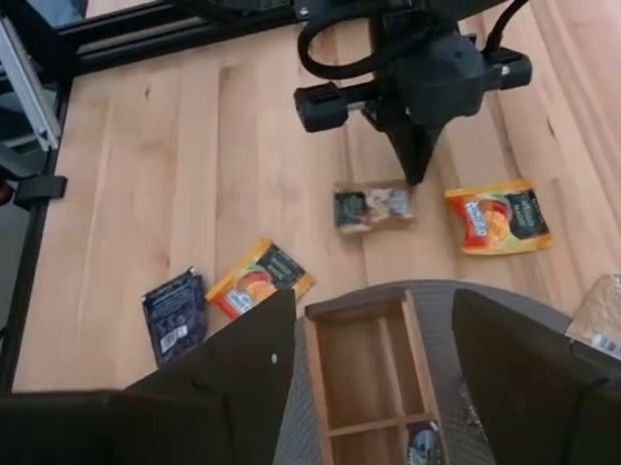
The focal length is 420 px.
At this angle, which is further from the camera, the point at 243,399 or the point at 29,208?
the point at 29,208

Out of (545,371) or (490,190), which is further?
(490,190)

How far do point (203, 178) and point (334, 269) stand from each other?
0.562 ft

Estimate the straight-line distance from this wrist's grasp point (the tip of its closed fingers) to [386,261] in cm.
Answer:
25.0

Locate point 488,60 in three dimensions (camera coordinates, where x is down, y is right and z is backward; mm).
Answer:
(-134, 138, -315)

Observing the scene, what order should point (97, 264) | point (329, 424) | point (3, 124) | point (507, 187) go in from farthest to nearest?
point (3, 124), point (97, 264), point (507, 187), point (329, 424)

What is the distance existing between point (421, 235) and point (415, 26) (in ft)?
0.536

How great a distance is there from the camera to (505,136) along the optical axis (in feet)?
1.216

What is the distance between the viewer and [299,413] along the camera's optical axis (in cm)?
32.3

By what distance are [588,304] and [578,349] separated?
0.930ft

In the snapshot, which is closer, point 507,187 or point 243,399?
point 243,399

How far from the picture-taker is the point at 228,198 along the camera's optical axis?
1.372 ft

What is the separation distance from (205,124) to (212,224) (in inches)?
4.84

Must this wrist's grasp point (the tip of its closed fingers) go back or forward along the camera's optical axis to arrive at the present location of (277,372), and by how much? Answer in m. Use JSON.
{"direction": "back", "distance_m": 0.026}

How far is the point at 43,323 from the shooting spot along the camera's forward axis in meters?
0.416

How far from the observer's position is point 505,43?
410 mm

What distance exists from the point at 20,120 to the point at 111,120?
81.7cm

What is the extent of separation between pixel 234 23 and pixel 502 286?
40.9cm

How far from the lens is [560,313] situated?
30.2cm

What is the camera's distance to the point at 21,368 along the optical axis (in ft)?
1.319

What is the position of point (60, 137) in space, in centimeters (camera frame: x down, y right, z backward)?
(-11.2, -29.4, -51.3)

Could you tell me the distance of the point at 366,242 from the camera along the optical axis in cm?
36.5

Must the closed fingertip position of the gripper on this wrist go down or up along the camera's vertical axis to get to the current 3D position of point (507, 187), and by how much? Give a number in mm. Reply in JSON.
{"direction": "up", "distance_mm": 58}

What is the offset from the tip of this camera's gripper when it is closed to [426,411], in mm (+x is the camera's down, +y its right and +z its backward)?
(93, 54, -147)

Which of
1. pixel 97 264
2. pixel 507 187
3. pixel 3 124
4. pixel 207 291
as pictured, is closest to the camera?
pixel 507 187

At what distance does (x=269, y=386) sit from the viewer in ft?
0.254

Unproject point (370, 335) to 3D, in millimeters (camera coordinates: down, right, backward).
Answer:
(80, 47, -322)
